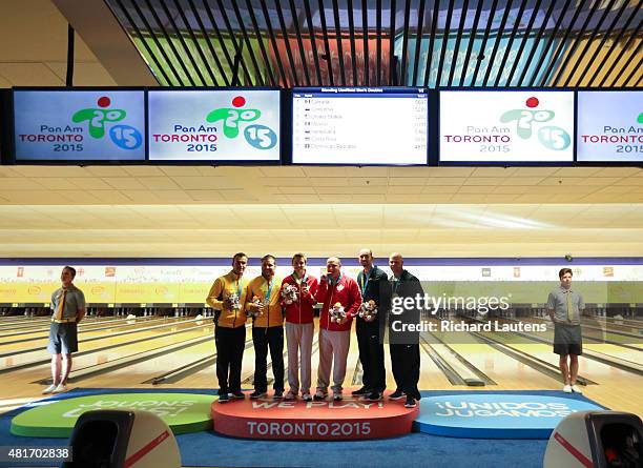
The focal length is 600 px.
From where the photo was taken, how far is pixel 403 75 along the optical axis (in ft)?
14.6

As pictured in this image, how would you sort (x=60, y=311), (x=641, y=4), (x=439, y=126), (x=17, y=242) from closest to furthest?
(x=641, y=4), (x=439, y=126), (x=60, y=311), (x=17, y=242)

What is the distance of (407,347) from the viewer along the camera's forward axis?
489 cm

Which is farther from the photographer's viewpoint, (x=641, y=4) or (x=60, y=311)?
(x=60, y=311)

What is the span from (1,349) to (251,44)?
9.16m

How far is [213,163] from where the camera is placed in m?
3.96

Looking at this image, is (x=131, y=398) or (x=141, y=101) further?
(x=131, y=398)

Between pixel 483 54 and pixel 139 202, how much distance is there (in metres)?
6.68

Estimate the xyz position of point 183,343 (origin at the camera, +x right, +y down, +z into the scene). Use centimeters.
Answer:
(-278, 220, 1207)

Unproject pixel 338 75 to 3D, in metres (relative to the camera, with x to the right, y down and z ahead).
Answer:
(0.13, -1.20, 4.54)

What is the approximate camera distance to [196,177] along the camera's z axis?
7.49 m

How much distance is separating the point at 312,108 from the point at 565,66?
74.9 inches

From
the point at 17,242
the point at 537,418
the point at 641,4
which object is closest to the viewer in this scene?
the point at 641,4

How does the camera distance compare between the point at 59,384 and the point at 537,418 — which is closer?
the point at 537,418

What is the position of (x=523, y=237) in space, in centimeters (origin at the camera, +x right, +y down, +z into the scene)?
(457, 7, 1355)

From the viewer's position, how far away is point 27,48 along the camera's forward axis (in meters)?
4.10

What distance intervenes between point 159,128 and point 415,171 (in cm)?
376

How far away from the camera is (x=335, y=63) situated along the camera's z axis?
169 inches

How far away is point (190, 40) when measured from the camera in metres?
4.05

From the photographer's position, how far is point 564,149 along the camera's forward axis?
155 inches

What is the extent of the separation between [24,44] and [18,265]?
63.0 feet

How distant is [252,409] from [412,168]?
339 cm

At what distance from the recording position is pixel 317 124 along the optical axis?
3.98 m
